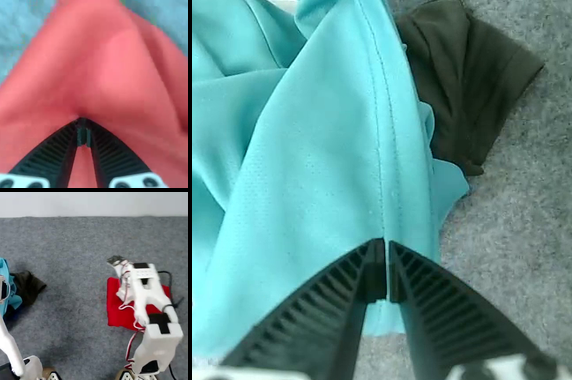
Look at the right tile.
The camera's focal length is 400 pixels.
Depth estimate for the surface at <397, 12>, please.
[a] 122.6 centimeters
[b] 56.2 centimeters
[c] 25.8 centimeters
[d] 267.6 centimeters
[c] 25.8 centimeters
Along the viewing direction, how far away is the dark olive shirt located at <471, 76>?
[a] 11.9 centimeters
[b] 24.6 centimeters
[b] 24.6 centimeters
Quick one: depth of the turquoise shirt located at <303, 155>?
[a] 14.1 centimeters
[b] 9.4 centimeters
[a] 14.1 centimeters
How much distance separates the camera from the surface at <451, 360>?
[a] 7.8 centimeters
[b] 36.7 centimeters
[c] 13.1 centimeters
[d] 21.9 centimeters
[a] 7.8 centimeters
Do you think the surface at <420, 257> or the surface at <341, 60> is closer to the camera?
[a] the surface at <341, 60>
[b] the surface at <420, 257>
[b] the surface at <420, 257>
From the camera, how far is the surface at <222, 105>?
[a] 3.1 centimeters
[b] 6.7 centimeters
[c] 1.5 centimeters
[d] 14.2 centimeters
[d] 14.2 centimeters
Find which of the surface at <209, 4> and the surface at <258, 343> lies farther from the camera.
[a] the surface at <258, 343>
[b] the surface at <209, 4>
[b] the surface at <209, 4>
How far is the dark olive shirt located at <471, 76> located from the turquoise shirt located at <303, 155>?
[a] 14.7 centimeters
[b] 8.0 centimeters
[a] 14.7 centimeters
